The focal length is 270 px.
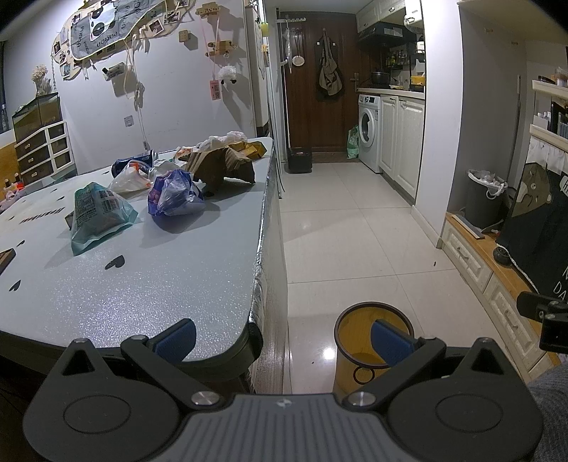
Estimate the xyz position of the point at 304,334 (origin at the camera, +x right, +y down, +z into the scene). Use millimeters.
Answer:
(85, 308, 1066)

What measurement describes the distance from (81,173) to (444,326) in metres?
2.13

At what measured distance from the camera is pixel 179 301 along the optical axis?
0.639 feet

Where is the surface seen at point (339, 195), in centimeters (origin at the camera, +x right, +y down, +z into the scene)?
(46.8, -53.8, 214.6)

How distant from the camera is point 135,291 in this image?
207 mm

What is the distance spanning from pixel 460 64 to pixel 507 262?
1.01 m

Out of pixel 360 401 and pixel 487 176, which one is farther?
pixel 487 176

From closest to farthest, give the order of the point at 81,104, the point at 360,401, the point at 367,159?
1. the point at 360,401
2. the point at 81,104
3. the point at 367,159

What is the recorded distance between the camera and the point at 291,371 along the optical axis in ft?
3.04

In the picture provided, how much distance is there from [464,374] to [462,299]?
1361mm

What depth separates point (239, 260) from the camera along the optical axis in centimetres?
23.3

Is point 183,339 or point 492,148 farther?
point 492,148

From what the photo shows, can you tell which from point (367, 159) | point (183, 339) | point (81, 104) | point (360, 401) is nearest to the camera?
point (360, 401)

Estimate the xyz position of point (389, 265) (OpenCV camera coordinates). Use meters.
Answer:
(0.578, 0.032, 1.376)

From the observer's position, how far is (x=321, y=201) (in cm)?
206.8

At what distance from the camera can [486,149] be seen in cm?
104.0

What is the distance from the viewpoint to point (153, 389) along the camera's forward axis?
0.06 m

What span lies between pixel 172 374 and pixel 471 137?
5.144 feet

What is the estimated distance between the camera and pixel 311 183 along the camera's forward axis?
240.6 cm

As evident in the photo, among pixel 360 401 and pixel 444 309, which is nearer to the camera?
pixel 360 401

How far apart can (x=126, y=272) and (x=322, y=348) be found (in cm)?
89.7

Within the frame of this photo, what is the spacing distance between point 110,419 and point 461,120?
1548 mm

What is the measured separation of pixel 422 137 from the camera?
149.7 cm
